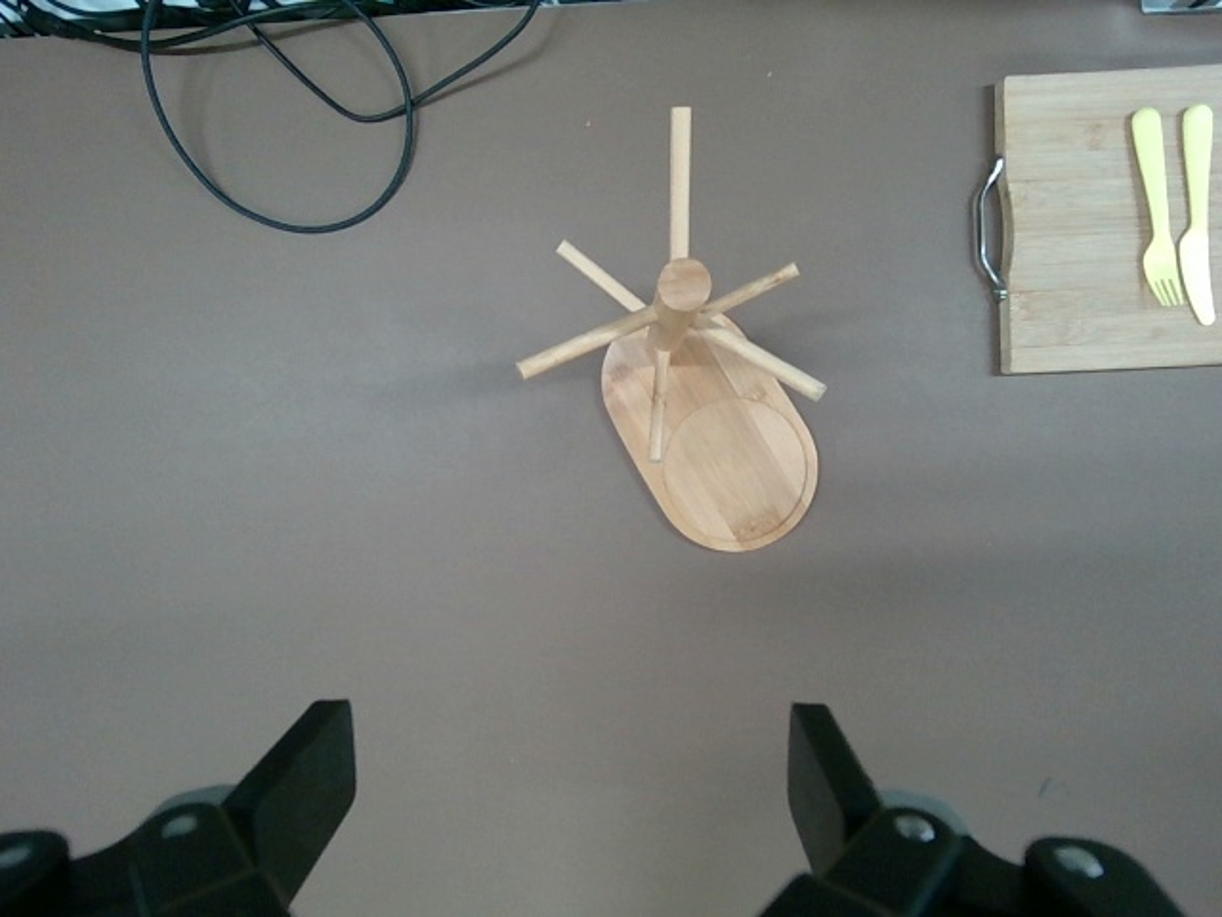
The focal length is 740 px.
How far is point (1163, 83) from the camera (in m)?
0.592
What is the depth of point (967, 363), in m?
0.622
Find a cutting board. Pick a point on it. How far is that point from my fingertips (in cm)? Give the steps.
Where the fingertips would meet: at (570, 746), depth ~ 16.4 cm
Cutting board: at (1079, 310), depth ~ 60.2 cm
Ahead = object depth - fingertip depth = 60.2 - 16.4 = 43.8 cm
Right of the fingertips ~ 39.0 cm
Down from the fingertips ~ -19.0 cm
Straight-line distance = sqrt(ahead**2 + right**2 + down**2) = sqrt(43.8**2 + 39.0**2 + (-19.0)**2) = 61.6 cm
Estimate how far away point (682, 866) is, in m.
0.646
